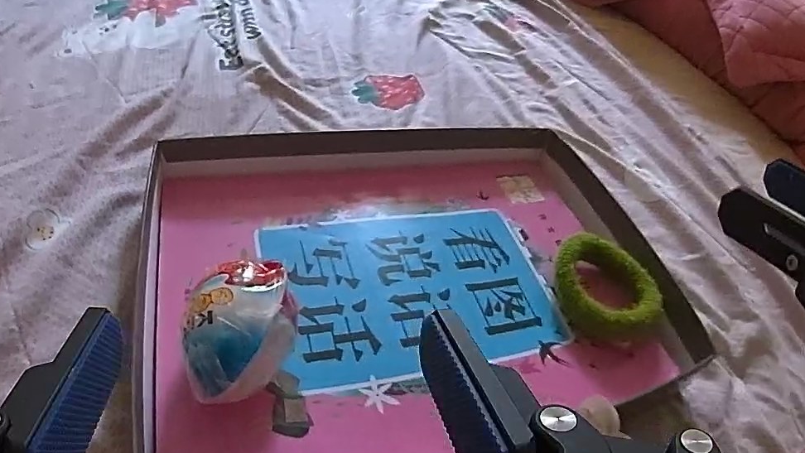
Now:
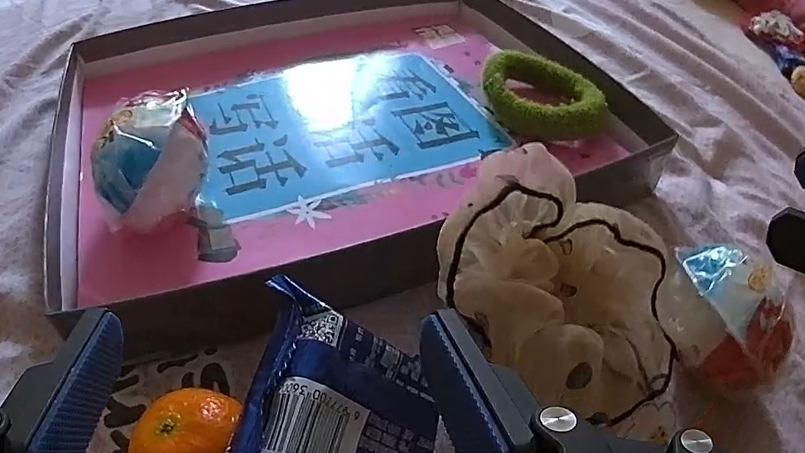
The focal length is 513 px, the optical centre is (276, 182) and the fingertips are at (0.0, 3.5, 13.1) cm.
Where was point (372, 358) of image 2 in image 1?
out of view
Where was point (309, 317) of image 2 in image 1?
out of view
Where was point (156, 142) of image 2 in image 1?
[256, 335]
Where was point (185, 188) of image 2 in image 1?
[272, 369]
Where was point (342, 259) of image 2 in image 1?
out of view
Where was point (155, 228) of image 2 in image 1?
[237, 401]
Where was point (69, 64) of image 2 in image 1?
[151, 163]
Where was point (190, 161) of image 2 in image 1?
[284, 349]
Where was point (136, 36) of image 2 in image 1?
[223, 144]
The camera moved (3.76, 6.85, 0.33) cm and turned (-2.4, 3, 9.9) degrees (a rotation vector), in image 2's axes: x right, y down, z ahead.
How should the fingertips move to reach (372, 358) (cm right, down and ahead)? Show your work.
In image 1: out of view, so can't triangulate
Estimated depth: about 13.3 cm
Right of the camera: about 2.6 cm
Down from the camera: about 4.9 cm
From the fingertips = (right, down, depth) - fingertips = (2.6, 4.9, 13.3) - (0.0, 3.5, 13.1) = (2.6, 1.4, 0.2) cm
Is that point where the fingertips would close? maybe
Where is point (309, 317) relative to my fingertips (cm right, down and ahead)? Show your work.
In image 1: out of view, so can't triangulate
Estimated depth: about 13.7 cm
Right of the camera = (x - centre x) * depth / focal length = (309 - 276) * 13.7 / 513 = 0.9 cm
Down from the camera = (y - centre y) * depth / focal length = (317 - 182) * 13.7 / 513 = 3.6 cm
From the fingertips = (right, down, depth) - fingertips = (0.9, 3.6, 13.7) - (0.0, 3.5, 13.1) = (0.9, 0.1, 0.6) cm
Is that point where the fingertips would close? maybe
